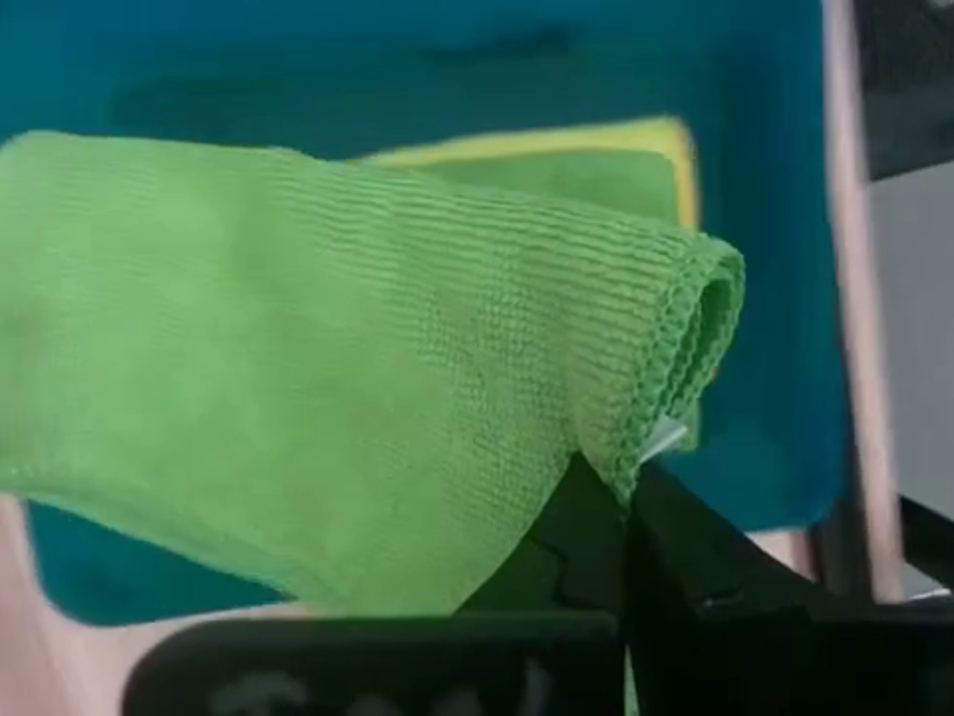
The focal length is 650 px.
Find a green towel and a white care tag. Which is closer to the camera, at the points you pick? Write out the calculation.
Green towel: pixel (283, 357), depth ~ 12.6 cm
White care tag: pixel (666, 434), depth ~ 10.3 cm
Comparison: 10.3 < 12.6
Closer: white care tag
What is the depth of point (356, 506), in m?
0.12
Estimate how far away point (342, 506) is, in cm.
12.3
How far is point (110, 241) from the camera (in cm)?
14.1
